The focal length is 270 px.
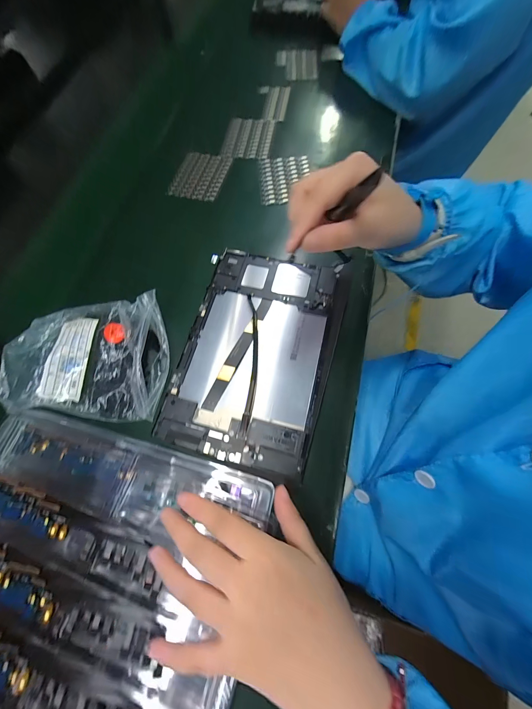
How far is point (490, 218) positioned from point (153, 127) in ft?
3.36

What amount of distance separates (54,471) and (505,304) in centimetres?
51.2

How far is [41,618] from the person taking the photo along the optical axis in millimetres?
188

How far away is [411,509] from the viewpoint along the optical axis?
11.62 inches

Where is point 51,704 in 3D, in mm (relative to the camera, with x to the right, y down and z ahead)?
(-148, 240, 173)

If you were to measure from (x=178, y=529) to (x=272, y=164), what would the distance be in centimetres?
49.8

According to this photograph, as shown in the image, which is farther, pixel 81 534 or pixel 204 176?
pixel 204 176

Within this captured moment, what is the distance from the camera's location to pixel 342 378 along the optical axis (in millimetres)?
415

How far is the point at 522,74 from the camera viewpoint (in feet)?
1.52

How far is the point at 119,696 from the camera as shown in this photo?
0.17 metres

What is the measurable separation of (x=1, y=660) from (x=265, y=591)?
205mm

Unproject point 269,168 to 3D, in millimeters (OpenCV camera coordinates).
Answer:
(1, -290, 437)

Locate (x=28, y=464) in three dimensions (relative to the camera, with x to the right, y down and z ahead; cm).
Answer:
(-22.1, 10.3, 23.8)

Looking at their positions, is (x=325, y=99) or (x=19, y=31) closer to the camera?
(x=325, y=99)

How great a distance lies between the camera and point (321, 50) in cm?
55.9

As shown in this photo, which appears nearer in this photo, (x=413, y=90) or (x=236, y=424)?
(x=236, y=424)

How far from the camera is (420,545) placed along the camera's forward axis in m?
0.29

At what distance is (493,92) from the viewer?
0.46m

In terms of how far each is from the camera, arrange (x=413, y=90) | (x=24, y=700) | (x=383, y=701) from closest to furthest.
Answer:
1. (x=383, y=701)
2. (x=24, y=700)
3. (x=413, y=90)

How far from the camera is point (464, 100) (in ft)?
1.48

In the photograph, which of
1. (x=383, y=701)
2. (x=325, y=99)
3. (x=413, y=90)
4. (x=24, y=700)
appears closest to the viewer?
(x=383, y=701)

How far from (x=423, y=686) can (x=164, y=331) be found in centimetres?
34.1

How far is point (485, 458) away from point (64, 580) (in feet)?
1.13
